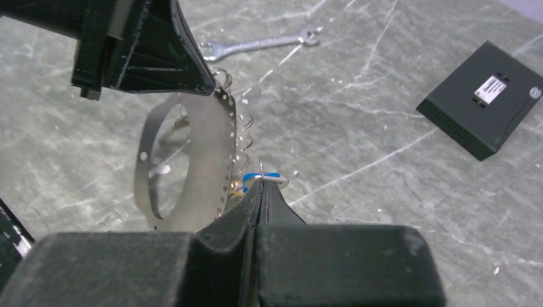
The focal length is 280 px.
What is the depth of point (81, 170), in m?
0.296
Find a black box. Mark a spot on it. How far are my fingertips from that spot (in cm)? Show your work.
Where the fingertips would meet: at (265, 187), depth ~ 14.9 cm
Black box: at (478, 105), depth ~ 34.1 cm
Forward = object depth - fingertip depth = 34.1 - 14.9 = 19.2 cm
Right of the fingertips ~ 25.6 cm
Down from the fingertips ~ -7.6 cm
Straight-line distance = sqrt(forward**2 + right**2 + down**2) = sqrt(19.2**2 + 25.6**2 + (-7.6)**2) = 32.9 cm
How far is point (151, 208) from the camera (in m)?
0.282
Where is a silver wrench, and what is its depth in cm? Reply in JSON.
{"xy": [304, 38], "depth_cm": 39.6}
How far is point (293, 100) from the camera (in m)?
0.354
